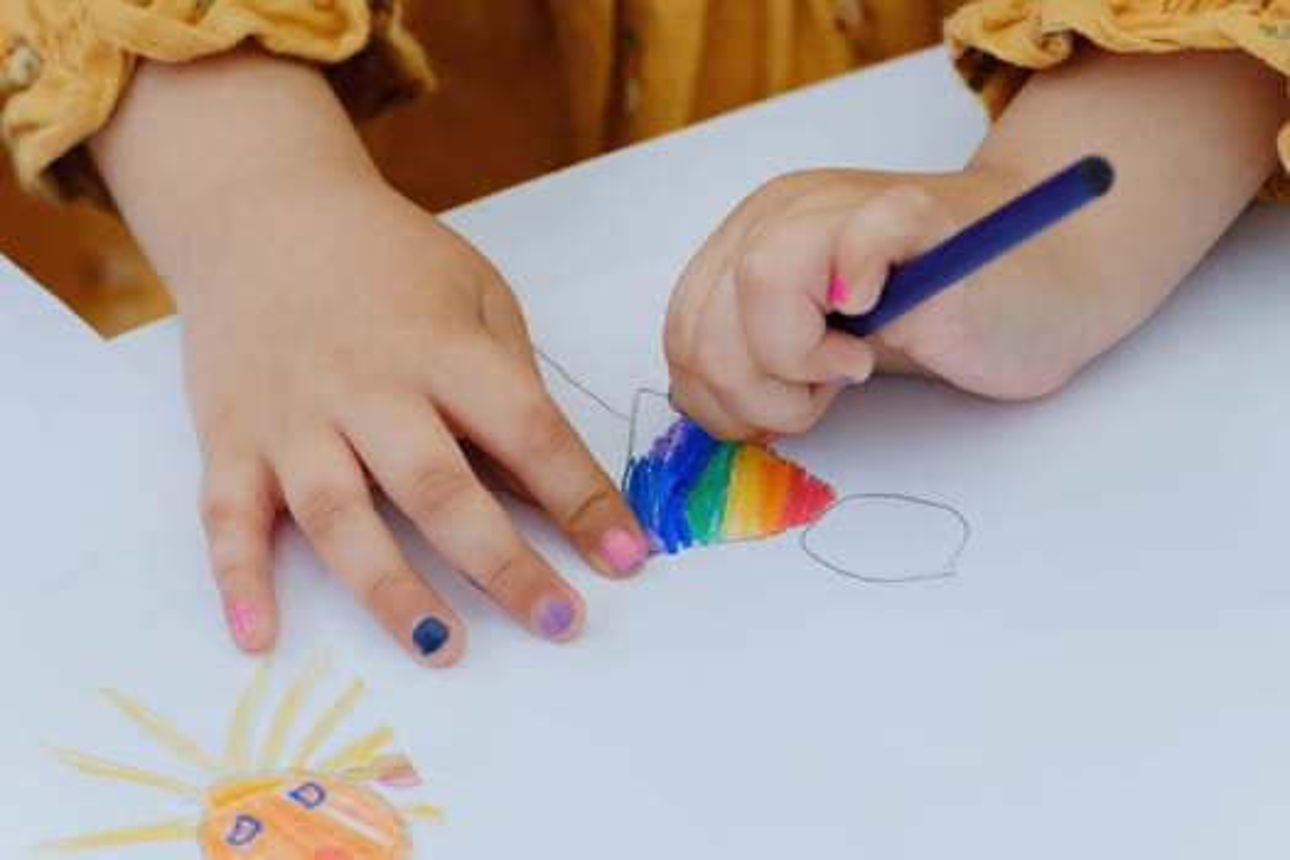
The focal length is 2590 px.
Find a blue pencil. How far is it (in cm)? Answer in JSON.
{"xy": [981, 242], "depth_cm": 52.3}
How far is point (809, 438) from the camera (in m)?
0.624
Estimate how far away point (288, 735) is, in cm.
54.9
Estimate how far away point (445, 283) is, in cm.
64.0
